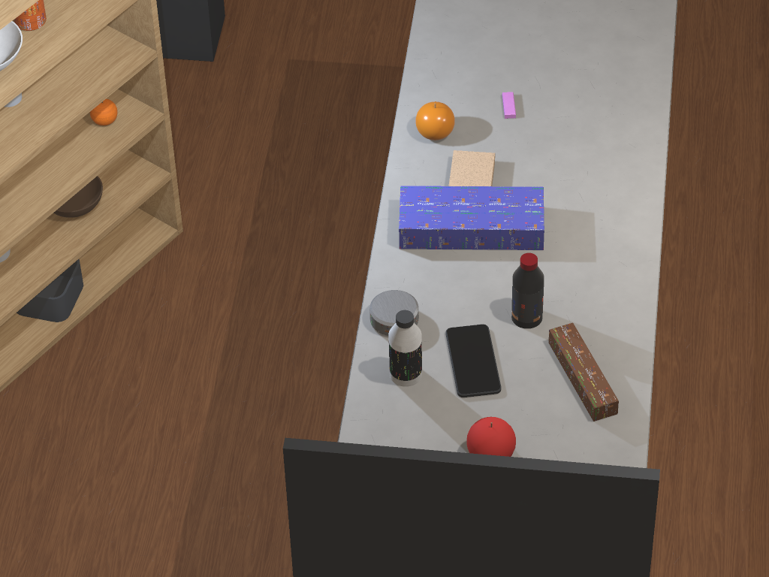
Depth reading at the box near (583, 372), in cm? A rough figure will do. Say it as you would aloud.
Four hundred seven centimetres

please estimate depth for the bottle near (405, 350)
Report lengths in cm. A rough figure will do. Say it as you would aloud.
Four hundred four centimetres

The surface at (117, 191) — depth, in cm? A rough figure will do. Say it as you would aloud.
Five hundred forty-three centimetres

